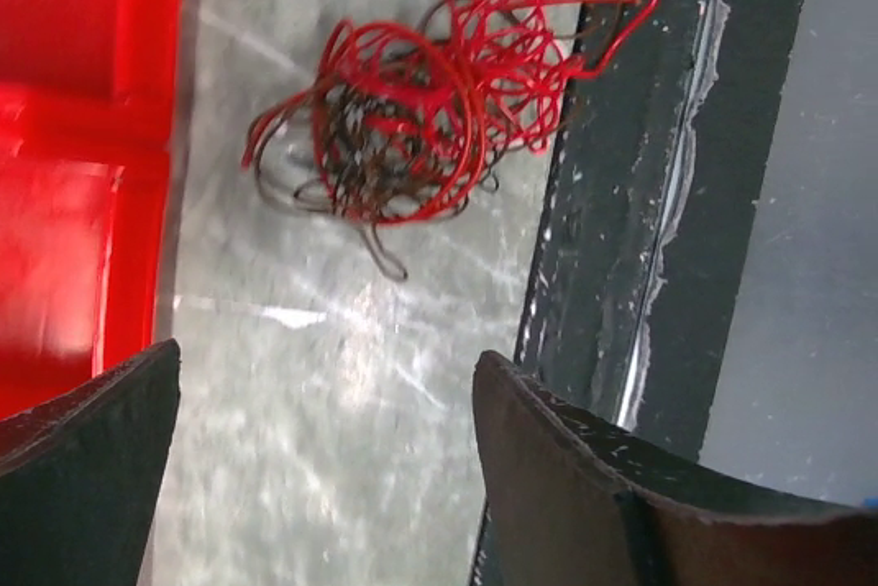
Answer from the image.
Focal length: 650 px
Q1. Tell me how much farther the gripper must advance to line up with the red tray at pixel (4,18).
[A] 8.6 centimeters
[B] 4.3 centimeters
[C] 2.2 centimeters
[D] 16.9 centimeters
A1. D

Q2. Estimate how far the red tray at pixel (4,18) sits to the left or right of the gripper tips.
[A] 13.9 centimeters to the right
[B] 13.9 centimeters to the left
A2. B

